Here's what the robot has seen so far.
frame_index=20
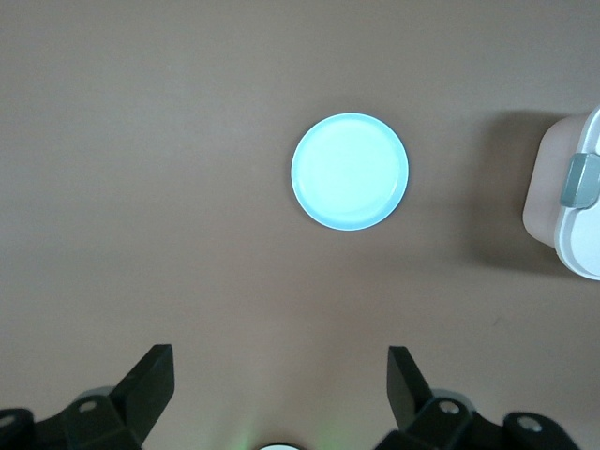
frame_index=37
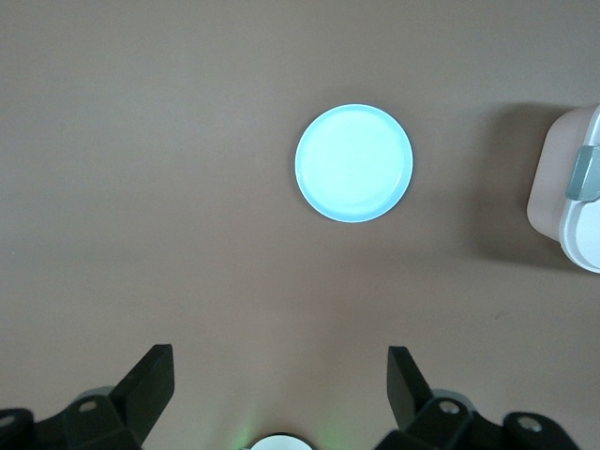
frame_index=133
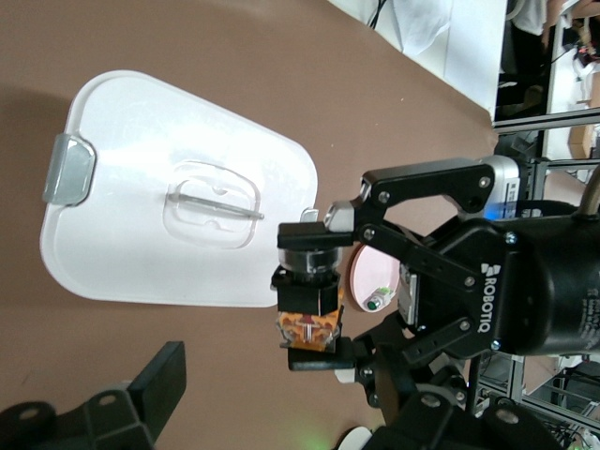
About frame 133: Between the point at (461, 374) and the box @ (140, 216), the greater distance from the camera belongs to the box @ (140, 216).
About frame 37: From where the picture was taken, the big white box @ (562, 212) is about 18.5 inches away.
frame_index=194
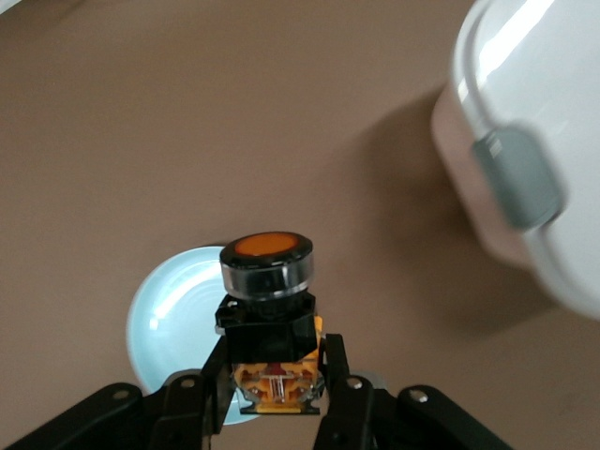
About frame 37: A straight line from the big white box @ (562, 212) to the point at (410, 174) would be 8.3 inches long.
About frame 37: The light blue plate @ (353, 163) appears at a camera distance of 23.1 inches.
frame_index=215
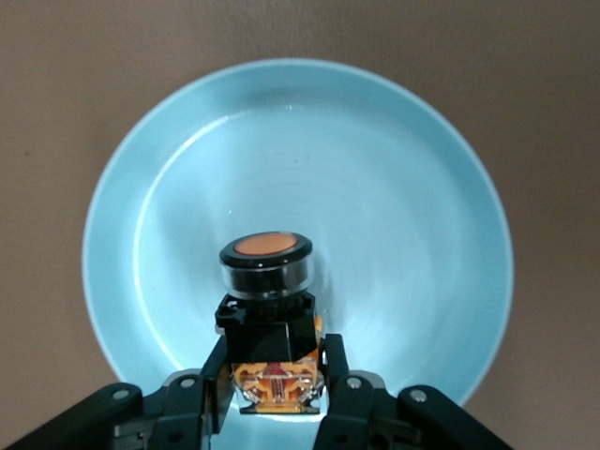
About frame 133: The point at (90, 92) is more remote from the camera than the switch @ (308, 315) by 5.0 inches.
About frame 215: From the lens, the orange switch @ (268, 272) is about 5.1 inches away.
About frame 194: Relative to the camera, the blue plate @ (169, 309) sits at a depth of 15.3 inches.
